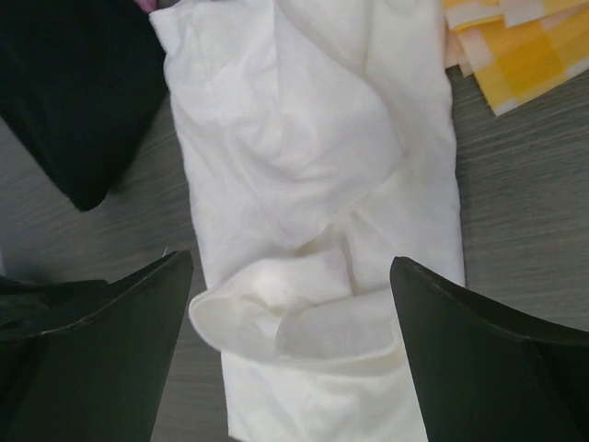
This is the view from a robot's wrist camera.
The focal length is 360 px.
Can you tell how far the cloth near [313, 138] is from the camera?
Options: 152 mm | 844 mm | 477 mm | 269 mm
=> 269 mm
Could you check which is nearer to the camera, pixel [8, 187] or pixel [160, 283]?
Options: pixel [8, 187] | pixel [160, 283]
=> pixel [160, 283]
Give the depth of pixel [386, 139] relative to the camera.
Options: 335 mm | 238 mm
=> 238 mm
What's the distance from my viewpoint to pixel [467, 200]?
Options: 168 mm | 236 mm | 120 mm | 331 mm
=> 236 mm
Depth order question: does pixel [167, 265] come after pixel [241, 200] going away from the camera?
Options: No | Yes
=> No
Can you tell how far pixel [155, 362] is from the camera?
Options: 54 mm | 25 mm | 240 mm | 113 mm
=> 113 mm
In three-dimensional space, how far apart are pixel [386, 139] and the cloth near [313, 138]?
Options: 17 mm | 56 mm | 31 mm
=> 56 mm
